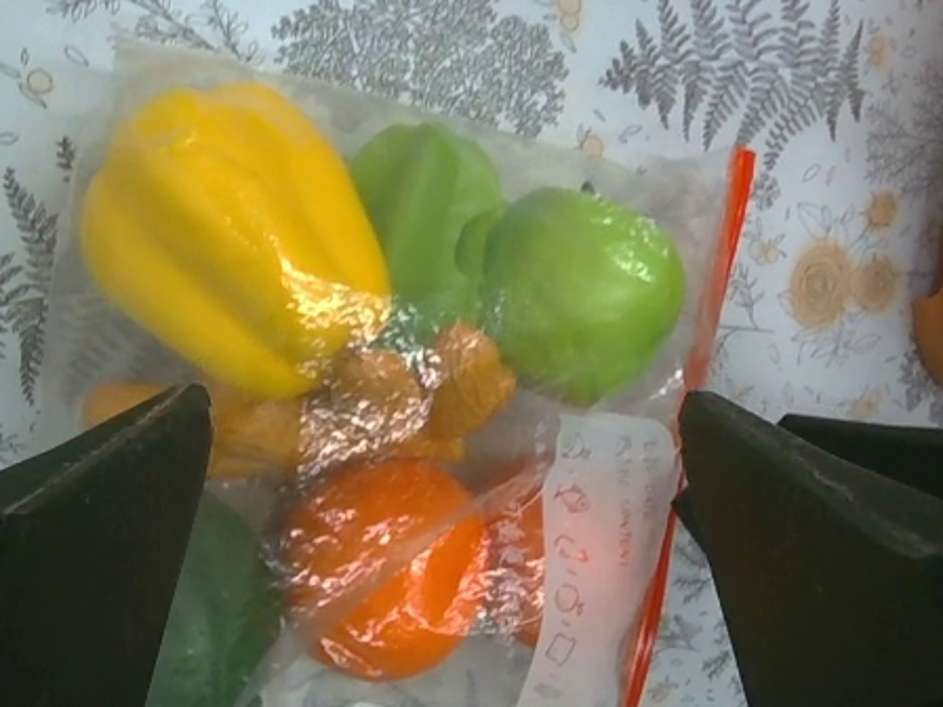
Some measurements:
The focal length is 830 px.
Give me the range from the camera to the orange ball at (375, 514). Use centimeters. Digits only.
25.6
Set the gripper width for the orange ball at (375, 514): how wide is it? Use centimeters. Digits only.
6.1
